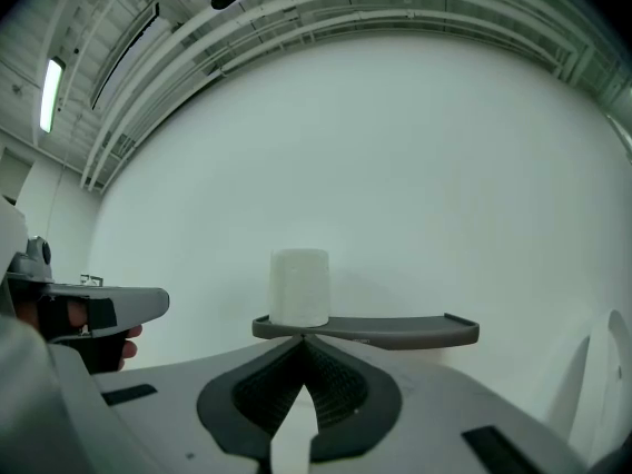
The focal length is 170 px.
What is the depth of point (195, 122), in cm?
75.8
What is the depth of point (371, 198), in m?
0.314
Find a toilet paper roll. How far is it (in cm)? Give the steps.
Position in the image: (298, 287)
Edges: (269, 288), (328, 288)
Apparent size = 328 - 269 = 59 px
Actual size ≈ 8.1 cm
Distance from the camera = focal length × actual size / apparent size = 170 × 8.1 / 59 = 23.3 cm
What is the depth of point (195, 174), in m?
0.545
